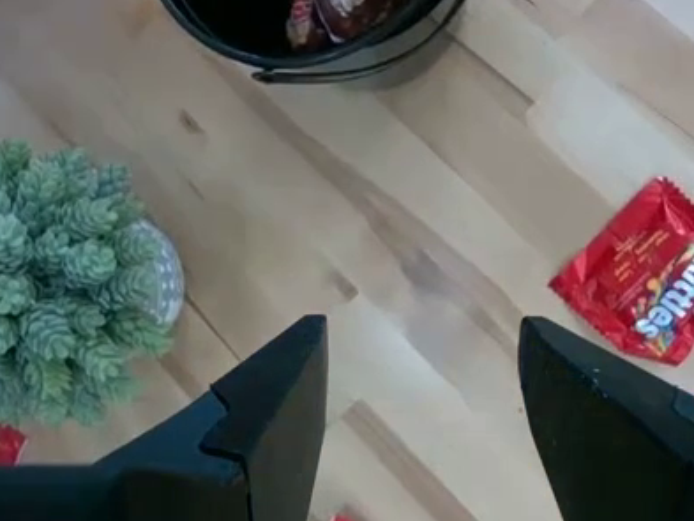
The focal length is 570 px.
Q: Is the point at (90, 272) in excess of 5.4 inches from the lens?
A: Yes
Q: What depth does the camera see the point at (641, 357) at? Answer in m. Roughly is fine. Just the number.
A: 0.28
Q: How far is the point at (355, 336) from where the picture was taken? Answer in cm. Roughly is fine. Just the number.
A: 34
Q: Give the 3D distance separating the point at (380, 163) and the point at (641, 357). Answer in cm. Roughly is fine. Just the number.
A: 18
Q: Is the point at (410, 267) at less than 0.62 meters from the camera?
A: Yes
